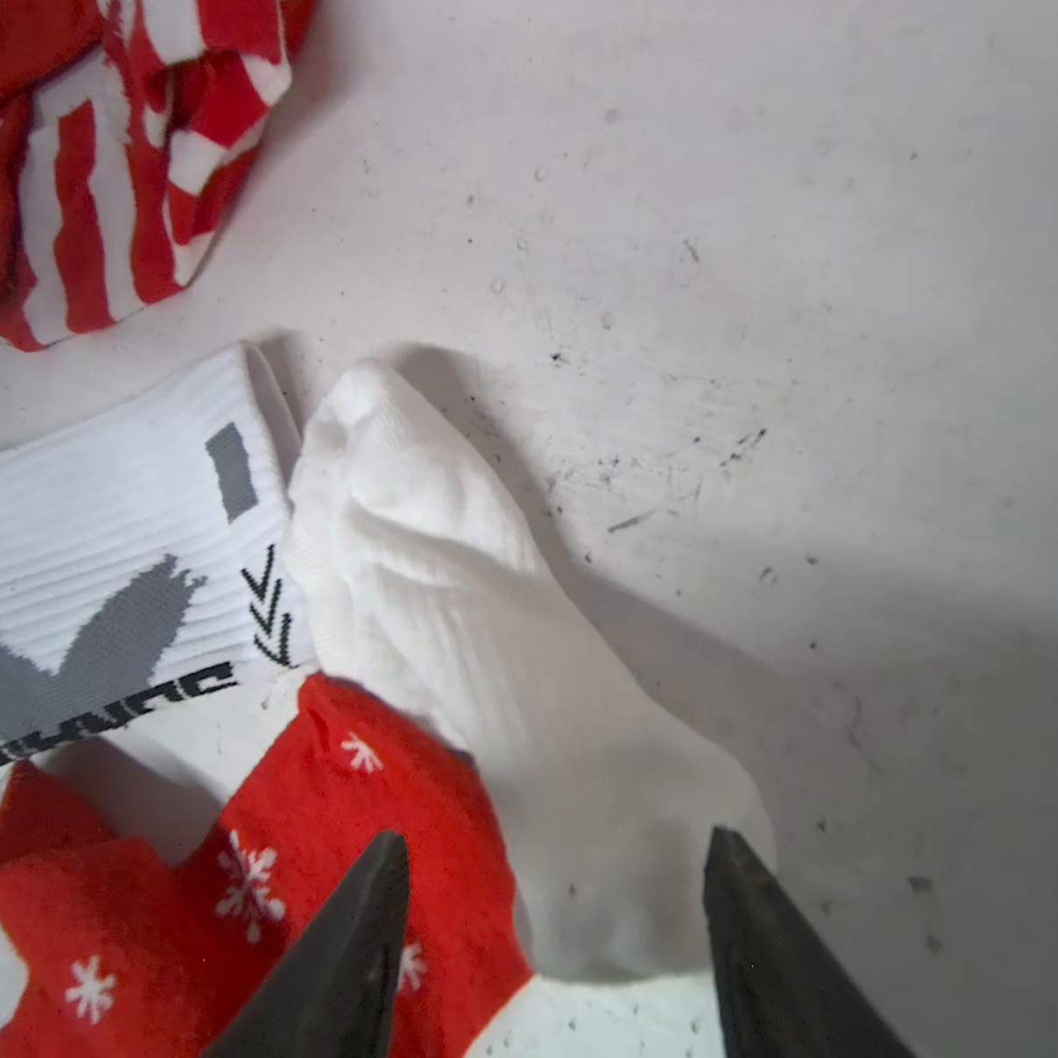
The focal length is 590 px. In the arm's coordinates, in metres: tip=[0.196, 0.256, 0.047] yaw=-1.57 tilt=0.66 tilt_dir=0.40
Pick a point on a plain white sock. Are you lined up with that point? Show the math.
Plain white sock: at (436, 552)
Going straight down, the gripper lands at: (557, 857)
Error right in the picture ≈ -0.034 m
Error up in the picture ≈ 0.049 m
Picture right, in the arm's axes = (cos(yaw), sin(yaw)) = (cos(-1.57), sin(-1.57)) = (0.001, -1.000)
Picture up, in the arm's axes = (-sin(yaw), cos(yaw)) = (1.000, 0.001)
Move = error right · picture right + error up · picture up = -0.034 · (0.001, -1.000) + 0.049 · (1.000, 0.001) = (0.049, 0.034) m
Goal = tip + move = (0.196, 0.256) + (0.049, 0.034) = (0.245, 0.290) m
Distance to move = √(0.049² + 0.034²) = 0.060 m
Lined up (within 0.02 m)? 0.060 ≥ 0.02, so no
